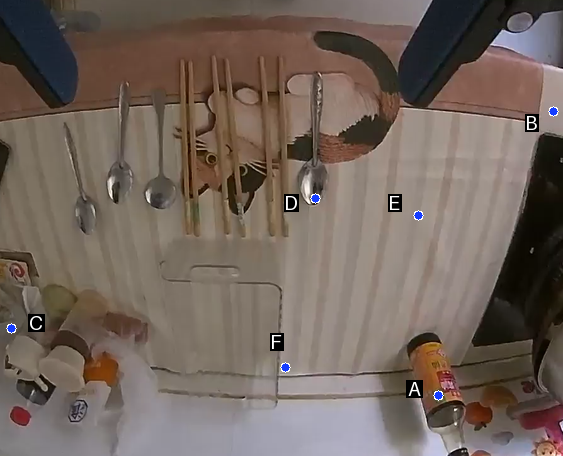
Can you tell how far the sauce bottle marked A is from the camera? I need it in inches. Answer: The camera is separated from the sauce bottle marked A by 20 inches.
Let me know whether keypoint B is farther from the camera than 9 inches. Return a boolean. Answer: true
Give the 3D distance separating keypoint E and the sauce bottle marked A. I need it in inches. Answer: The sauce bottle marked A lies at a distance from keypoint E of about 11 inches.
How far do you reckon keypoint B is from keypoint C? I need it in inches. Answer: Keypoint B and keypoint C sit about 37 inches from each other.
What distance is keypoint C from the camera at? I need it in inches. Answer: The distance from the camera to keypoint C is 22 inches.
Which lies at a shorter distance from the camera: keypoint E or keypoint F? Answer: When keypoint E and keypoint F are compared by distance to the camera, the closer is keypoint E.
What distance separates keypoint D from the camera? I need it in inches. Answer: The distance between the camera and keypoint D comes out to 19 inches.
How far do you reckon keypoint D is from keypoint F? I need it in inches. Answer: Between keypoint D and keypoint F, the distance is 13 inches.
